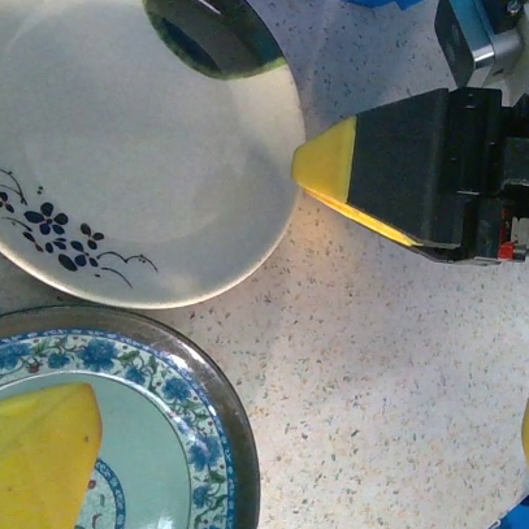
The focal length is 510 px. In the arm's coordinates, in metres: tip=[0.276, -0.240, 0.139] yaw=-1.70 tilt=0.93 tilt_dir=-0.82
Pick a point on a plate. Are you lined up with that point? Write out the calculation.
Plate: pixel (111, 112)
Going straight down, the gripper lands at: (98, 369)
Gap right in the image ~ -0.001 m
Gap up in the image ~ 0.102 m
Image right, in the arm's axes = (cos(yaw), sin(yaw)) = (cos(-1.70), sin(-1.70)) = (-0.129, -0.992)
Image up, in the arm's axes = (-sin(yaw), cos(yaw)) = (0.992, -0.129)
Move = gap right * image right + gap up * image up = -0.001 * (-0.129, -0.992) + 0.102 * (0.992, -0.129) = (0.101, -0.012) m
Goal = tip + move = (0.276, -0.240) + (0.101, -0.012) = (0.377, -0.252) m
Length of the move = sqrt(0.101**2 + (-0.012)**2) = 0.102 m
Lined up (within 0.02 m)? 0.102 >= 0.02, so no
